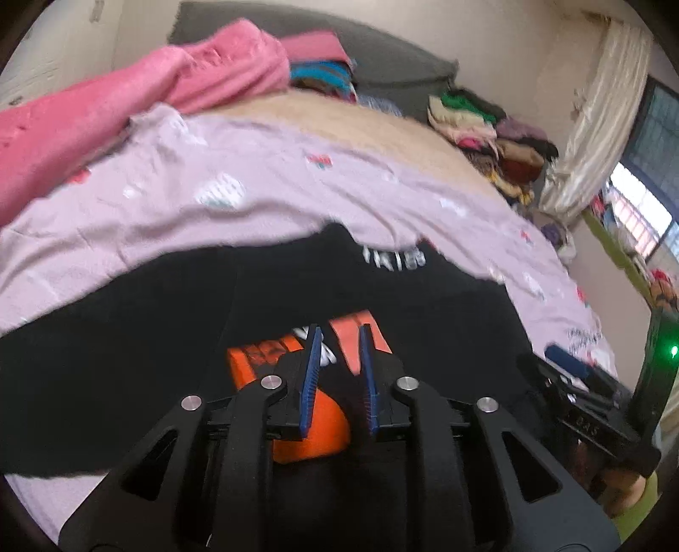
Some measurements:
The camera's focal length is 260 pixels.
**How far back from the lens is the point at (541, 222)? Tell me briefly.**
1341 millimetres from the camera.

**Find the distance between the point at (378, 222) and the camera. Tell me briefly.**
Approximately 370 millimetres.

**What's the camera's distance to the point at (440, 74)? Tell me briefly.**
1466 millimetres.

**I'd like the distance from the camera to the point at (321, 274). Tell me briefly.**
Around 243 millimetres.

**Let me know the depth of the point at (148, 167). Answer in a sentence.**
I'd estimate 309 millimetres.

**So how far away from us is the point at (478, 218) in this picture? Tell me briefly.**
Maybe 559 millimetres.

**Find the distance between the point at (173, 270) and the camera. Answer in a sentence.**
Its depth is about 183 millimetres.

